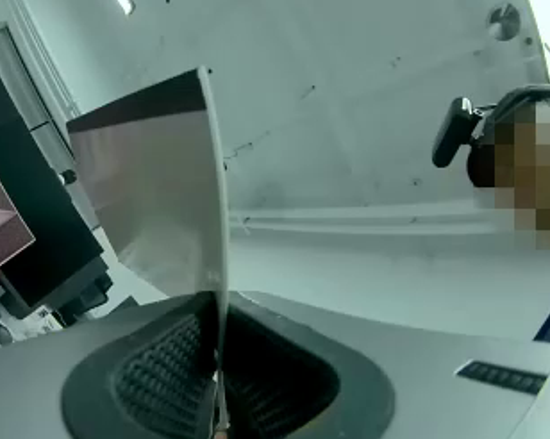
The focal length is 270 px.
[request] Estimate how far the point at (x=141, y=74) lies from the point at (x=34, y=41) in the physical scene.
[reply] About 1.56 meters apart.
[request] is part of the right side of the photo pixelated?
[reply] yes, there's a blocky pixelated patch on the right.
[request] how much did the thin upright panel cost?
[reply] can't tell from the photo
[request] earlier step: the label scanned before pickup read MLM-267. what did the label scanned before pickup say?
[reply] MLM-267
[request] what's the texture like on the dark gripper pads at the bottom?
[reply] they have a bumpy, grid-like texture.
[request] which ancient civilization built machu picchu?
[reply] the inca built machu picchu in the 15th century.
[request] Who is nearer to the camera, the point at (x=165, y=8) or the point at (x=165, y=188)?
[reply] The point at (x=165, y=188) is nearer.
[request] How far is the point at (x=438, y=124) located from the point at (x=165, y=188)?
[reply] 2.42 meters or so.
